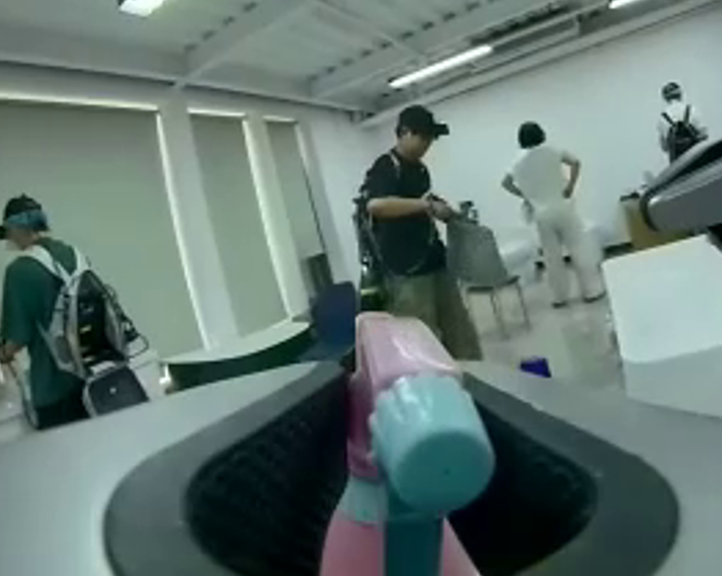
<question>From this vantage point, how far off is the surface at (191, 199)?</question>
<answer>3.3 meters.</answer>
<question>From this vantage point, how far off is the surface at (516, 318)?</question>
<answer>3.8 meters.</answer>
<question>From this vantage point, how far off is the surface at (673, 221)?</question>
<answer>0.2 meters.</answer>
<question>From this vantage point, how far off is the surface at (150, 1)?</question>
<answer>1.6 meters.</answer>
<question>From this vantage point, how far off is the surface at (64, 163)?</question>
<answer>2.5 meters.</answer>
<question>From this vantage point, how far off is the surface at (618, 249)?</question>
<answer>4.4 meters.</answer>
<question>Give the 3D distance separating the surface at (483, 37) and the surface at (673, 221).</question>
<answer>4.5 meters.</answer>
